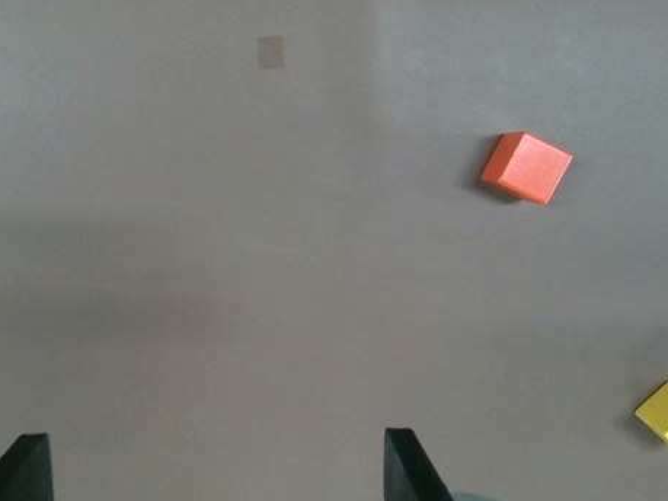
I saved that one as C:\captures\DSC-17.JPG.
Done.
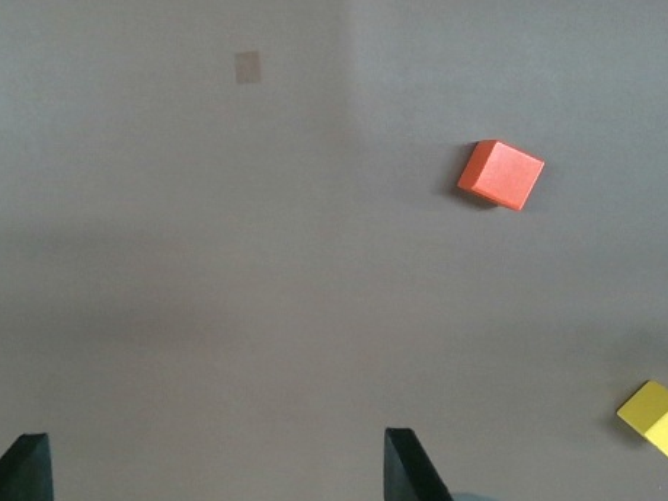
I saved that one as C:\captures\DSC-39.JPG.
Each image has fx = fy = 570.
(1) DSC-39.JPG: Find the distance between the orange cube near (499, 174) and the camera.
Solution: Around 50.1 cm
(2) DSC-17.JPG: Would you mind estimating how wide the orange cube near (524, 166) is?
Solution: Around 6.5 cm
